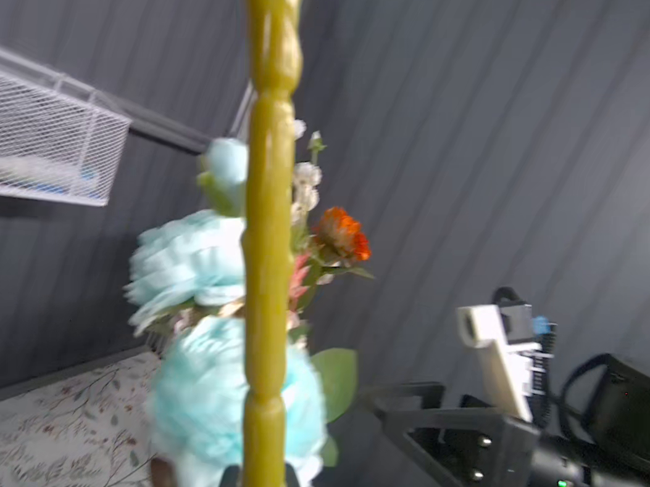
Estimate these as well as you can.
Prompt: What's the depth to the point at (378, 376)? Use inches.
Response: Roughly 31.1 in.

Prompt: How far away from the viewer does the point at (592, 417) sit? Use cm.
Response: Roughly 36.1 cm.

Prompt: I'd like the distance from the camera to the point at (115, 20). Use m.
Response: Roughly 0.528 m.

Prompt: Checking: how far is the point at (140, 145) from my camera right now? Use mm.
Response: Roughly 660 mm.

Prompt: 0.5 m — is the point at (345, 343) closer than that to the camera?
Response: No.

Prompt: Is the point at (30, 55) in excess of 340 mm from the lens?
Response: Yes.

